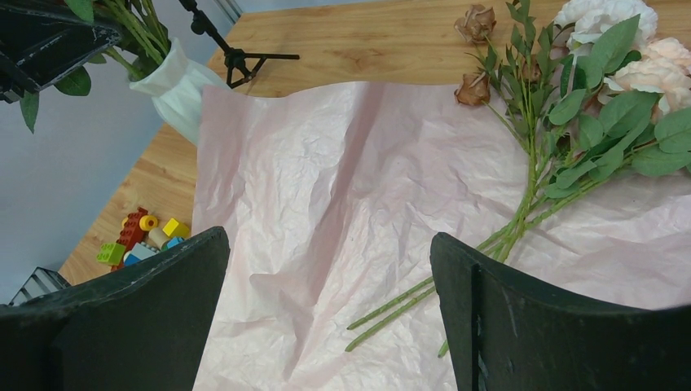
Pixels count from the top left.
Is a right pan the correct fix for the vase being off-centre?
No.

Suppose a coordinate system puts the vase at a lower x than the flower at (471, 94). Toward which image side, left or right, does x increase?
Right.

